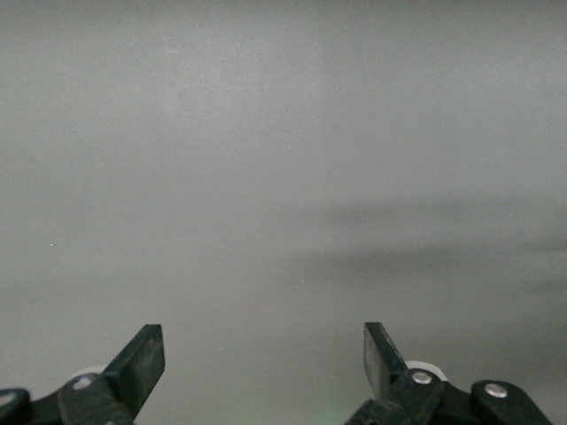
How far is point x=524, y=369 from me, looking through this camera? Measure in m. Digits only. 0.57
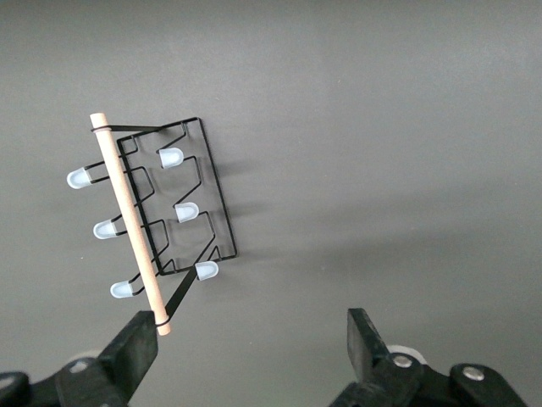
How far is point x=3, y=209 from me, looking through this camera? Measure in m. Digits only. 0.52
